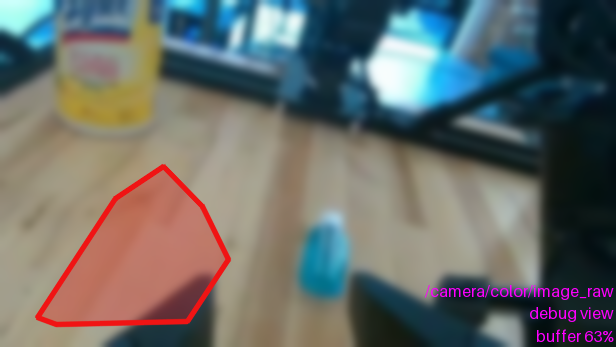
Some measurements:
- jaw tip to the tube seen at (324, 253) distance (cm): 27
